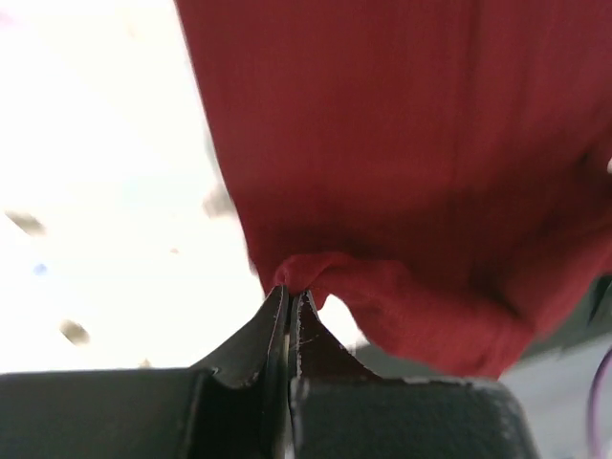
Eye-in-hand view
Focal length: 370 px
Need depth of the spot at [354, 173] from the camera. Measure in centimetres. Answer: About 17.4 cm from the camera.
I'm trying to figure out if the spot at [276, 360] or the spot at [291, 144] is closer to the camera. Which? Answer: Pretty sure it's the spot at [276, 360].
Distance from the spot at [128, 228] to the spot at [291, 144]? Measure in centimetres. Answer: Somewhere around 8.8 cm.
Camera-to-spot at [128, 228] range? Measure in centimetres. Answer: Looks like 17.7 cm.
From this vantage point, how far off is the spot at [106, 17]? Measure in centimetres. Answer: The spot at [106, 17] sits about 13.0 cm away.
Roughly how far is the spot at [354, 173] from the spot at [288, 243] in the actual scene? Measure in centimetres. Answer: roughly 4.7 cm
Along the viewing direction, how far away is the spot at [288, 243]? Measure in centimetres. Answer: Its depth is about 18.7 cm.
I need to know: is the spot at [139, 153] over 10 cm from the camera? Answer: yes
